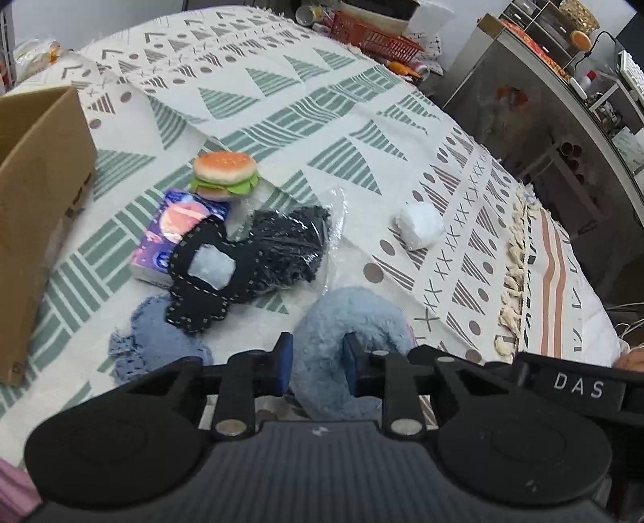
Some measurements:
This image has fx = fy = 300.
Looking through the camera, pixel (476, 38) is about 0.360 metres away.
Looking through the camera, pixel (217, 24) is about 0.384 metres away.
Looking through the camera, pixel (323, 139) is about 0.297 metres away.
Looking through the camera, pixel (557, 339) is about 0.298 metres away.
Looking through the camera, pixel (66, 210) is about 0.163 metres away.
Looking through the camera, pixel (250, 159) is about 0.214 metres away.
